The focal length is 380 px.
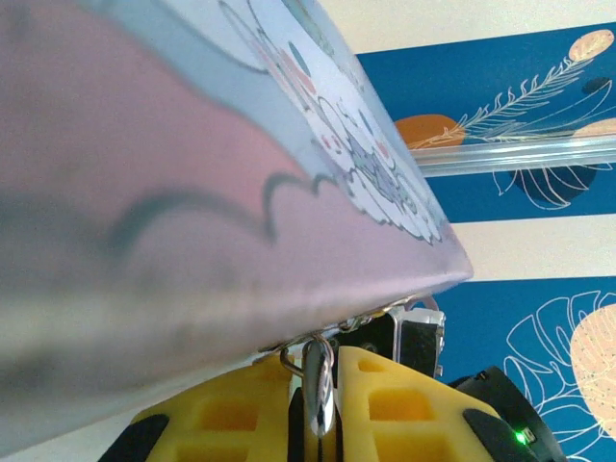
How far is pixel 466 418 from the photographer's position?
61mm

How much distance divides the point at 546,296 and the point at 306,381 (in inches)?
28.05

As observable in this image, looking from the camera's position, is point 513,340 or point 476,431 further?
point 513,340

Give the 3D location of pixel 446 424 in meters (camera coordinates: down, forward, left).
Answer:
(0.031, 0.060, -0.022)

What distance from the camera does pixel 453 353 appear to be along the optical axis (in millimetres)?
630

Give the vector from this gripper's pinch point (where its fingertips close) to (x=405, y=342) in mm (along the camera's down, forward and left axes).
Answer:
(18, 84, -44)

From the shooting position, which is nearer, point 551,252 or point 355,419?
point 355,419

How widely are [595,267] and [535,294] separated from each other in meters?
0.12

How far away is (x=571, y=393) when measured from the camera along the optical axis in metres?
0.59

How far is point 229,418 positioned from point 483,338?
2.159ft

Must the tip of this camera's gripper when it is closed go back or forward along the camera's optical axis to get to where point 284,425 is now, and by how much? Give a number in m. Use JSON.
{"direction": "back", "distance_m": 0.031}

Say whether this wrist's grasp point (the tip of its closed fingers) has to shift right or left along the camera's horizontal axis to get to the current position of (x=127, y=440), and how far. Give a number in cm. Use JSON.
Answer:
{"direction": "left", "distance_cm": 2.9}

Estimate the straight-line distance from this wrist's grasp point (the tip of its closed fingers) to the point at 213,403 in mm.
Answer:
30

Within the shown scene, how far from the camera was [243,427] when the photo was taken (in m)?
0.06

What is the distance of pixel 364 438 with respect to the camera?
58 mm

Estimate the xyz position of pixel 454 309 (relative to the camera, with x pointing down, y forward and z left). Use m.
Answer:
(0.137, 0.655, -0.254)

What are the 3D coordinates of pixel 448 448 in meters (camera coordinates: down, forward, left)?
(0.034, 0.059, -0.022)

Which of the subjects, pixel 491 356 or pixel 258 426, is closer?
pixel 258 426

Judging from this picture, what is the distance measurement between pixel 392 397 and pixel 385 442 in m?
0.01

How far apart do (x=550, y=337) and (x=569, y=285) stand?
99 mm

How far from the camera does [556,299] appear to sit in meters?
0.64

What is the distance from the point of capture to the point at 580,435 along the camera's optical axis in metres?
0.57

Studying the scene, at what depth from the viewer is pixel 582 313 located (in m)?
0.62

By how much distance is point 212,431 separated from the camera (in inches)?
2.37

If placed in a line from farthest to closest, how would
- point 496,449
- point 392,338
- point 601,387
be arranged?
1. point 601,387
2. point 392,338
3. point 496,449

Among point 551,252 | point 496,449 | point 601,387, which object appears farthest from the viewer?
point 551,252
